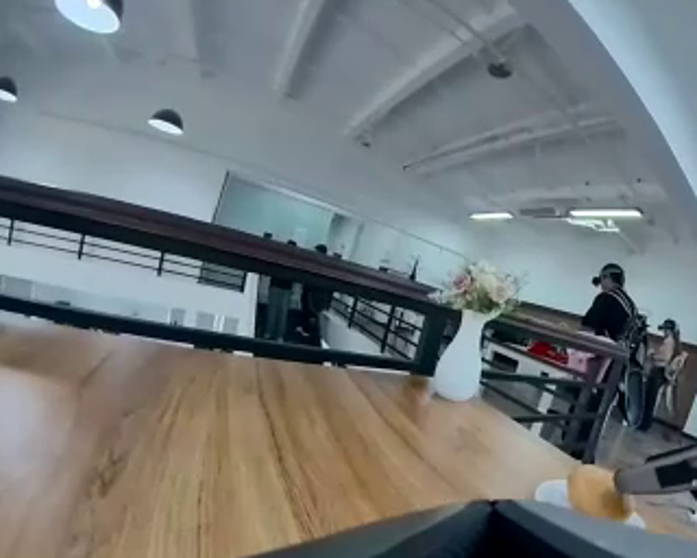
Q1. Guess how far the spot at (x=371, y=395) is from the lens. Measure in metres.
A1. About 0.614 metres from the camera.

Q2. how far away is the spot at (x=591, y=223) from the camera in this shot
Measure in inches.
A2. About 152.7 inches from the camera.

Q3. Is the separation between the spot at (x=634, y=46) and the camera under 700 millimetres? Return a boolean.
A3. False

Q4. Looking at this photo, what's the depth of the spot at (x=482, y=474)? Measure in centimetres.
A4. 37.1 centimetres from the camera.

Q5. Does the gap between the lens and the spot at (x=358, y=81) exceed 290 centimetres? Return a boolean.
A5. True

